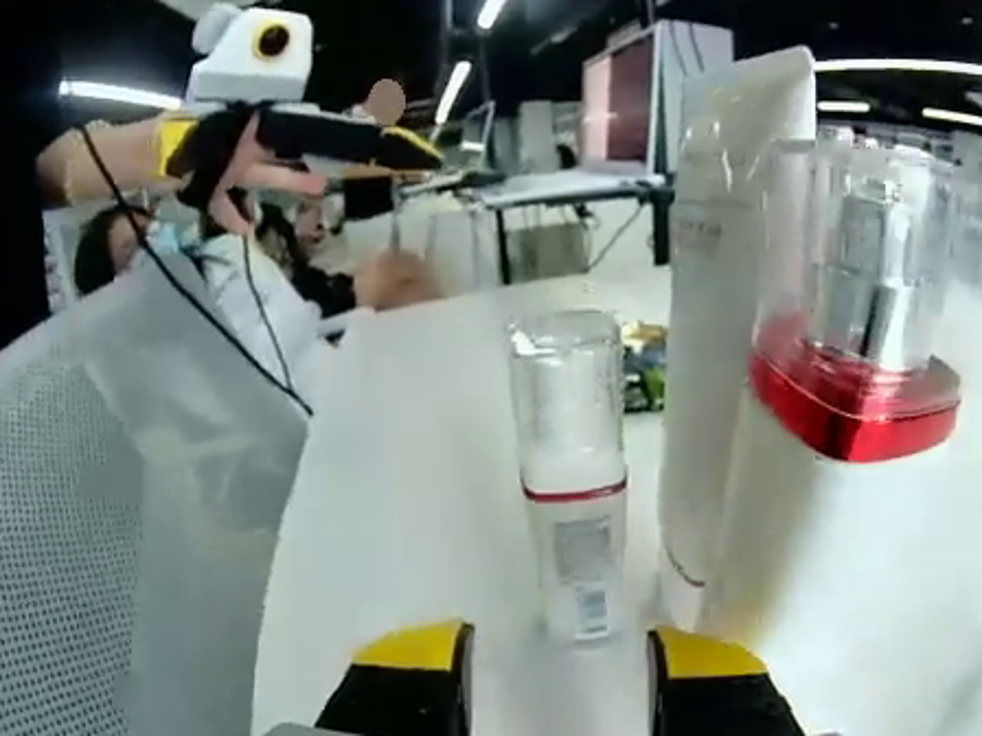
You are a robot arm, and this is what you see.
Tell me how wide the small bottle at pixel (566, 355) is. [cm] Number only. 2.7
